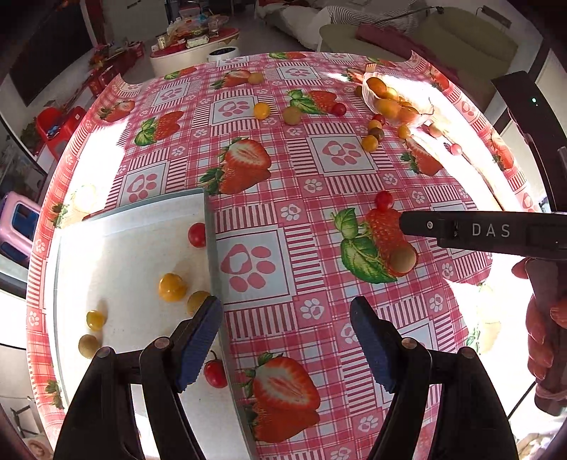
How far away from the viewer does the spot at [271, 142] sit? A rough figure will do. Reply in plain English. I'd estimate 25 centimeters.
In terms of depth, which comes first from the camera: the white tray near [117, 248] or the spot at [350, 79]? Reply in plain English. Closer: the white tray near [117, 248]
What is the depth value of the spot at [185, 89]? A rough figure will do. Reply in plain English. It's 32 centimeters away.
